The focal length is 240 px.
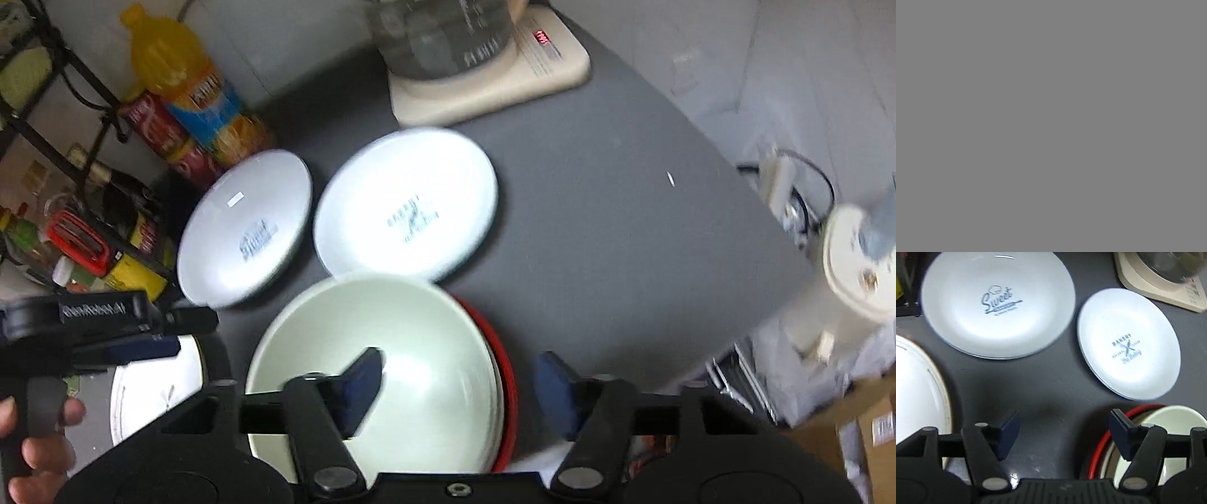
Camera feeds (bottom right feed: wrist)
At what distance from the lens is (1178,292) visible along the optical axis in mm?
388

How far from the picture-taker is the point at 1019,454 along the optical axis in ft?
0.894

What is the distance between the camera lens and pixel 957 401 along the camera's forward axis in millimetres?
271

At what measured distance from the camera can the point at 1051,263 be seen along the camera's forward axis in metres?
0.331

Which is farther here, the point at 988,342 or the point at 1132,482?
the point at 988,342

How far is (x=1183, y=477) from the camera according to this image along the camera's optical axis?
0.058 meters

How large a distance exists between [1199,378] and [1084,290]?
0.853 ft

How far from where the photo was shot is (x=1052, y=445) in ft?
0.935

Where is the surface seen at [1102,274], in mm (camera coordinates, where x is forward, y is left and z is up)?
(379, -87, 178)

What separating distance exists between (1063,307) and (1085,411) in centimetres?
14.4

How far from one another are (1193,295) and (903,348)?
506 mm

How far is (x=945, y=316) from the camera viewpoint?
0.273 m

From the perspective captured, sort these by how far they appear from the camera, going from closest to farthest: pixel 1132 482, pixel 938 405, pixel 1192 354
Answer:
pixel 1132 482 → pixel 938 405 → pixel 1192 354

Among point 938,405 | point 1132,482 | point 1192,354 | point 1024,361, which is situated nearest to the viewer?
point 1132,482

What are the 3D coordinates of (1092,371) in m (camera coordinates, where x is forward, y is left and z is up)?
(0.302, -0.052, 0.008)

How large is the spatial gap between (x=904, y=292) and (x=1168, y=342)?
1.267 feet

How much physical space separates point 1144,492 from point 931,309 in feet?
0.964

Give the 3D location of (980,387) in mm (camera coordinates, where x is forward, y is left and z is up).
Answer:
(283, 87, -13)

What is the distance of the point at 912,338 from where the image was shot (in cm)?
27.6

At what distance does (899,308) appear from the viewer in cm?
25.7

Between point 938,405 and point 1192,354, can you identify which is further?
point 1192,354

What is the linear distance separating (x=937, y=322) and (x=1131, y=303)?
11.28 inches
